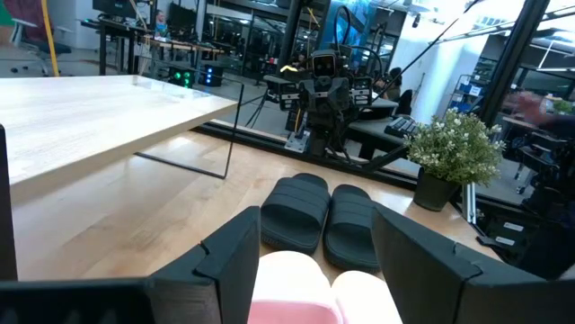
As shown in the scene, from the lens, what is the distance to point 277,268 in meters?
0.277

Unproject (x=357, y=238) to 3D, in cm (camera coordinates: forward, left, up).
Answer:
(39.6, -9.2, -9.9)

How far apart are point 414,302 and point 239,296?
47 mm

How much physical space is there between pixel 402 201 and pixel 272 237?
388mm

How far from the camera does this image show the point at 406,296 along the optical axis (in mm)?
82

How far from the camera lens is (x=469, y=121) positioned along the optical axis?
1.834 feet

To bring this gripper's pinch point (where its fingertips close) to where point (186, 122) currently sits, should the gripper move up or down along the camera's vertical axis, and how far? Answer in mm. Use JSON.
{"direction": "up", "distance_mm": 68}

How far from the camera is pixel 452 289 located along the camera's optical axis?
0.063 metres

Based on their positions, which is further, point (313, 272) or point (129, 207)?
point (129, 207)

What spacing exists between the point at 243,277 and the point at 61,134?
9.00 inches

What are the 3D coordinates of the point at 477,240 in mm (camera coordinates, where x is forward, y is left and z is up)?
(551, -359, -144)

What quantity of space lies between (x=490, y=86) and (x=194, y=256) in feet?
2.455

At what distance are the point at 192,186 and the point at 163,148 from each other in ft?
0.582

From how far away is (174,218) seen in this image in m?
0.402

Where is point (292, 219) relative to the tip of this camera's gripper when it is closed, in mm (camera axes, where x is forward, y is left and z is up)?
(288, 7, -54)

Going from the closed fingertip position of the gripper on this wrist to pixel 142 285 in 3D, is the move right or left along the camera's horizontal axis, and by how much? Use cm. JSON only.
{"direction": "left", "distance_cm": 2.8}

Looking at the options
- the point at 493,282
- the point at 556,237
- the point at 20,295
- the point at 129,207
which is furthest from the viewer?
the point at 556,237

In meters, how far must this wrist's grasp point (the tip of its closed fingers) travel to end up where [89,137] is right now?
0.216

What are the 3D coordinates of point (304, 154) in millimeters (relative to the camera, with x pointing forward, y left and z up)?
(758, -37, 28)

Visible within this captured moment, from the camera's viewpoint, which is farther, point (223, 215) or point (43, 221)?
point (223, 215)

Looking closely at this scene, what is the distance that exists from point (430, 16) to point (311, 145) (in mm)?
3826

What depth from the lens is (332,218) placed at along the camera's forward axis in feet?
1.353

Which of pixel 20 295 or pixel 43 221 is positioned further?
pixel 43 221

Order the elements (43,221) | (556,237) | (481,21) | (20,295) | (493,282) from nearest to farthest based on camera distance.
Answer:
(20,295) → (493,282) → (43,221) → (556,237) → (481,21)

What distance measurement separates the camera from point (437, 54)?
144.27 inches

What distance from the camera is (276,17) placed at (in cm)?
366.0

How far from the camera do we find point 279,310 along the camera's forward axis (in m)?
0.222
